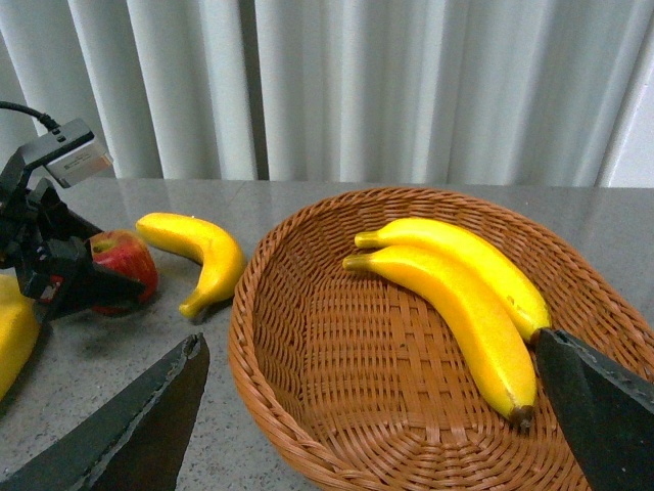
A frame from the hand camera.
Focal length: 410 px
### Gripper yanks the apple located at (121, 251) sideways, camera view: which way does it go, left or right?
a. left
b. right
b

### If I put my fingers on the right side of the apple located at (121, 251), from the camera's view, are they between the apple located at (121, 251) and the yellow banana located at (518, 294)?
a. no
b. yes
b

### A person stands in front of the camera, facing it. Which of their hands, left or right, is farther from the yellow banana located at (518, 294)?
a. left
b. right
b

